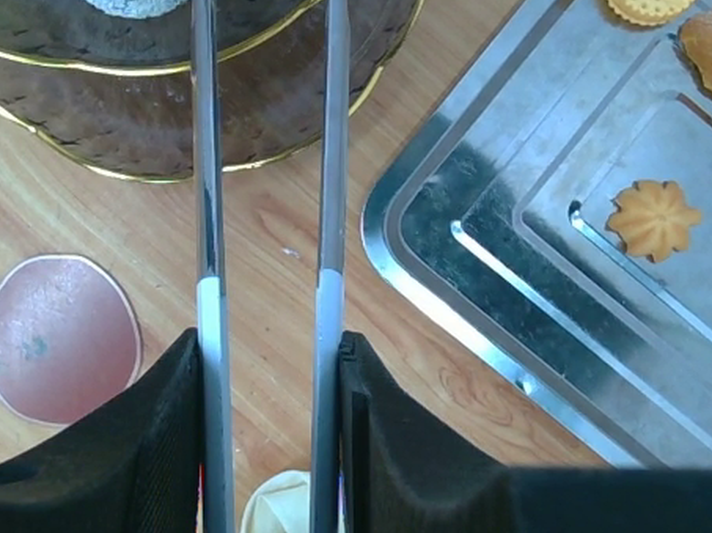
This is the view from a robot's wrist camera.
What gripper opening do I need for the orange star-shaped biscuit at column 651, row 222? -> Approximately 3.9 centimeters.
Along the viewing direction, how far away is the rectangular steel tray? -> Approximately 35.2 centimeters.
